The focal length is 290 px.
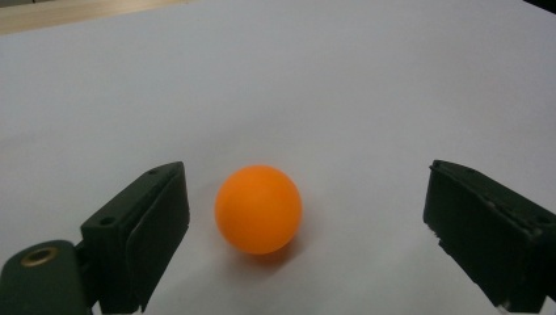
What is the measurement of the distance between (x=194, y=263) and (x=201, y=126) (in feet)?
0.289

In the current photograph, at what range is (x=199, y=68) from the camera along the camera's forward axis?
22.2 centimetres

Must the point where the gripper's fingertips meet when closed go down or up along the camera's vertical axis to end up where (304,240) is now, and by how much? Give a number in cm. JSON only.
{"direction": "down", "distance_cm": 3.5}

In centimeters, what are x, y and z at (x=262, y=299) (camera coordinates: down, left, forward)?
(6.3, 0.7, 12.6)

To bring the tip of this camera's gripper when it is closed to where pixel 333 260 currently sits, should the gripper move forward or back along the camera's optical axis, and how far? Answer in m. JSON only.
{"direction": "forward", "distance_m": 0.026}

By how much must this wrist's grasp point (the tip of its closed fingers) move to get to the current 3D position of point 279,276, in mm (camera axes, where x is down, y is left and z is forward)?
(48, 9, 19)

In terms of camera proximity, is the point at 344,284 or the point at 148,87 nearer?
the point at 344,284

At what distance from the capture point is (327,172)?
173 millimetres

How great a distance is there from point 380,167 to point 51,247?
164 millimetres

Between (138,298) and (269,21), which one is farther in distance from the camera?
(269,21)

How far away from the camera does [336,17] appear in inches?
11.56

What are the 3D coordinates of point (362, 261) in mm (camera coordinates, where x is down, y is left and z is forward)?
(52, -42, 141)

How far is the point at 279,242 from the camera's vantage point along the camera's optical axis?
0.122 meters

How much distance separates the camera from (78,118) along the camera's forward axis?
0.179 metres

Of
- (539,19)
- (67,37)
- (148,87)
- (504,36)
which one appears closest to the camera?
(148,87)

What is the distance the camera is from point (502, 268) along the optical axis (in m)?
0.057

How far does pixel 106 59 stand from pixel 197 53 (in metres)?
0.068

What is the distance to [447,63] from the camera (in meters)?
0.262

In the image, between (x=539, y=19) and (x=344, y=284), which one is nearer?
(x=344, y=284)

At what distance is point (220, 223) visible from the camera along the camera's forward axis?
122 mm

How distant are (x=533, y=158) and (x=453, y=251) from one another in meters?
0.185

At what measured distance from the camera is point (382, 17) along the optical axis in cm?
30.6

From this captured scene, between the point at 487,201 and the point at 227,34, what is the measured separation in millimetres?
244

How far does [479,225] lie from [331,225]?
0.305 feet

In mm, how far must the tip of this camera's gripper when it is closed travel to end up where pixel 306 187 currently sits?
52

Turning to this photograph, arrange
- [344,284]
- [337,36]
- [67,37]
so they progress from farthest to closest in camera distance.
[337,36]
[67,37]
[344,284]

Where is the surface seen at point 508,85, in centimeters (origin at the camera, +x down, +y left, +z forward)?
(-6.3, -20.3, 25.0)
